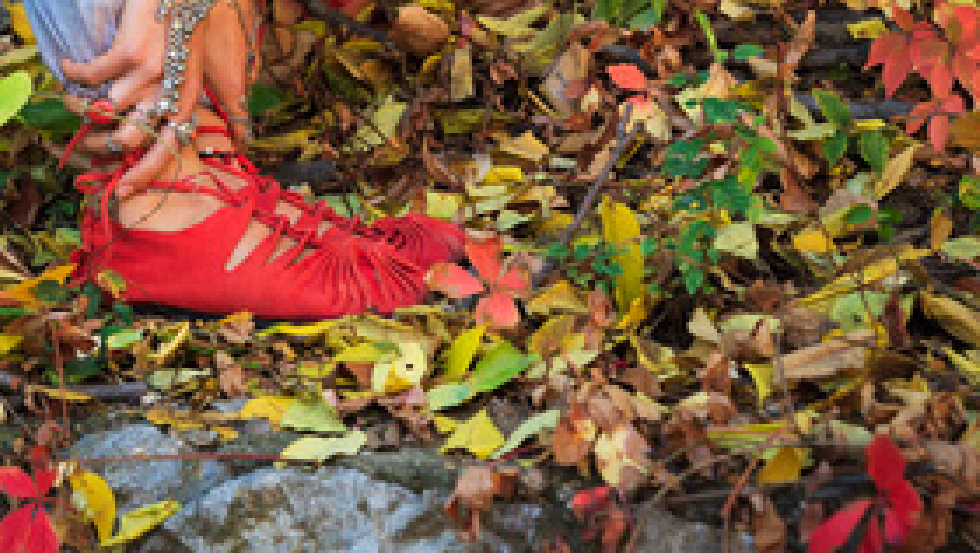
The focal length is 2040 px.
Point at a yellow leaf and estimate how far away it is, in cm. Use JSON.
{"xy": [862, 278], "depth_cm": 132.6}
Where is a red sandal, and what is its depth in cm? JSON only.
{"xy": [257, 274], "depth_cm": 140.1}
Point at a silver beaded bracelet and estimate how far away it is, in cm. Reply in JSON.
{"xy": [176, 29], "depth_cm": 140.0}
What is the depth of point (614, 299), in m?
1.345
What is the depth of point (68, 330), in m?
1.336
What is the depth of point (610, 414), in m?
1.186
